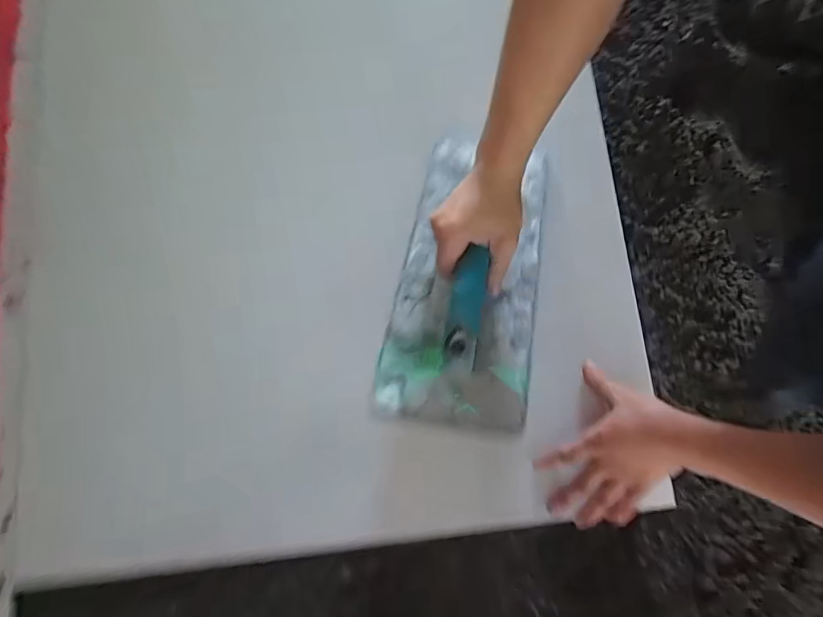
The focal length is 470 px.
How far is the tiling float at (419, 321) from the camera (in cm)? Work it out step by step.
Endpoints: (475, 145), (428, 424)
Real size ≈ 28.9 cm
Size in pixels = √((475 - 428)² + (424 - 145)²) = 283 px
Distance = focal length × real size / size in pixels = 470 × 28.9 / 283 = 48.0 cm
